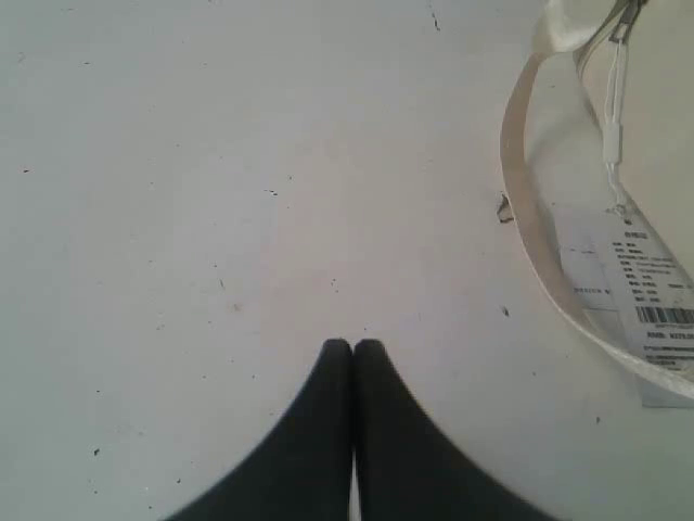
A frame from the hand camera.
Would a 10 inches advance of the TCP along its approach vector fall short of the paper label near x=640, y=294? No.
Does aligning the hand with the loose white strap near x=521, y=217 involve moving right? Yes.
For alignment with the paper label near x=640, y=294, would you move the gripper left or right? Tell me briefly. Going by the photo, right.
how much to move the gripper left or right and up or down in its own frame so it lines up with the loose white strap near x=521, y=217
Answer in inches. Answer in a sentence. Shift 3.7 inches right and 0.8 inches down.
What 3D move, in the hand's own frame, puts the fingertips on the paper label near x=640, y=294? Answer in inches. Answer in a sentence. The gripper should go 5.6 inches right, 1.8 inches down and 5.3 inches forward.
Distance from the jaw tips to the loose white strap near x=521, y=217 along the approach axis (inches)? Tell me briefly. The loose white strap near x=521, y=217: 6.8 inches.
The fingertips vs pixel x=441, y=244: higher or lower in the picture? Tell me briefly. The fingertips are lower in the picture.
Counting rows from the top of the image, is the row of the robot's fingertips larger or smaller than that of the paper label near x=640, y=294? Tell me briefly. The row number is larger for the robot's fingertips.
